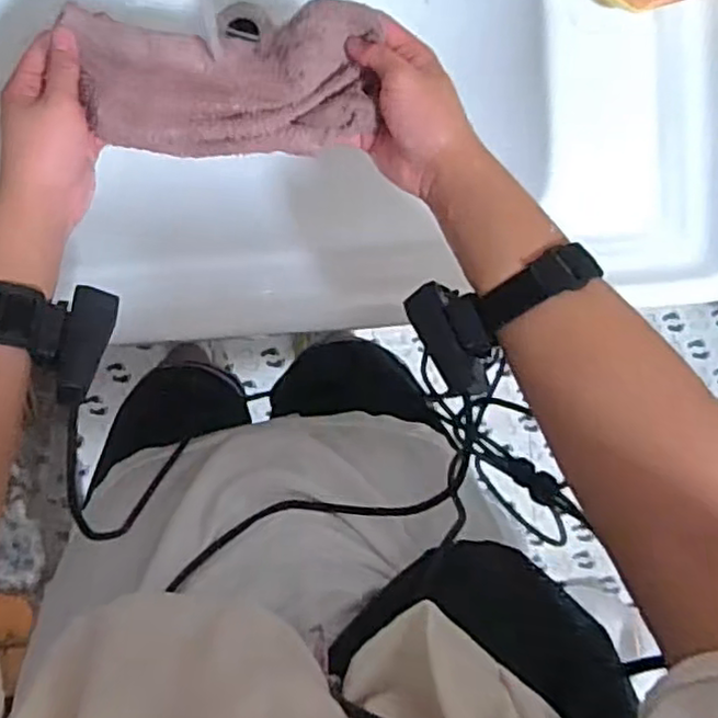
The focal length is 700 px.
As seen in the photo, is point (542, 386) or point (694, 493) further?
point (542, 386)

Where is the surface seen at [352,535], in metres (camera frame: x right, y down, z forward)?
(-0.008, 0.105, 0.500)

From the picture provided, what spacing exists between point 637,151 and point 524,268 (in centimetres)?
27.0

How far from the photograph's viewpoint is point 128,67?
422 mm

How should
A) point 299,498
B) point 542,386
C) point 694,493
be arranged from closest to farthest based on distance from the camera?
1. point 694,493
2. point 542,386
3. point 299,498

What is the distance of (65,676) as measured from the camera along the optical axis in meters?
0.340

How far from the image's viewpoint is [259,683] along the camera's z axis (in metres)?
0.324

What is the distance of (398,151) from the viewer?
0.460 m

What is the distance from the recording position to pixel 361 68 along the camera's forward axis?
454mm

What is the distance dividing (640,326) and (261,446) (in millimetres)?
291

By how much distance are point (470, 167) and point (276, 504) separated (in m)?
0.269

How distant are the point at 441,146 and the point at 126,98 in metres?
0.214

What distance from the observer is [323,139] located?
46.2cm

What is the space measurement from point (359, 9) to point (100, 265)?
30.2 centimetres

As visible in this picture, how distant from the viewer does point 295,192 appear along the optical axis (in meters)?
0.619

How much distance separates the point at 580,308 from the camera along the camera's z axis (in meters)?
0.405

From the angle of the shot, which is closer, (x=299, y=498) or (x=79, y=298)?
(x=79, y=298)

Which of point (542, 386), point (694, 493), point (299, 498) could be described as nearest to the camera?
point (694, 493)

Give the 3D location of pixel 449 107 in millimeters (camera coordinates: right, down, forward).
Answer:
(59, -165, 433)

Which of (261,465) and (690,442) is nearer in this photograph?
(690,442)

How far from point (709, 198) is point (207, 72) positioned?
1.376ft

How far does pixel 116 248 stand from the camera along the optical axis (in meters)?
0.576

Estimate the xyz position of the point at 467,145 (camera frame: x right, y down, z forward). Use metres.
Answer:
(0.069, -0.140, 0.435)
